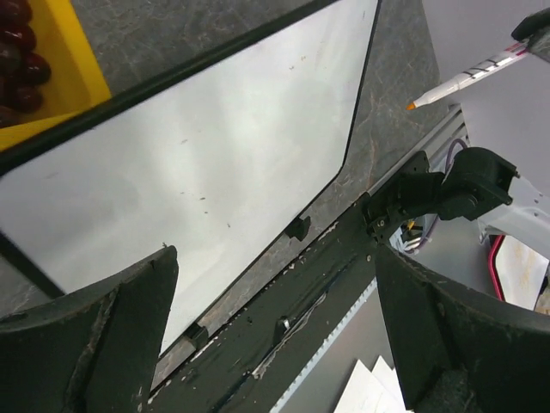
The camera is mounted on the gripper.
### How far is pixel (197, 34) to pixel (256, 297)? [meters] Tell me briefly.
Roughly 0.266 meters.

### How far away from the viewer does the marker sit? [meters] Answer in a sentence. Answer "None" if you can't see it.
It's 0.221 meters away.

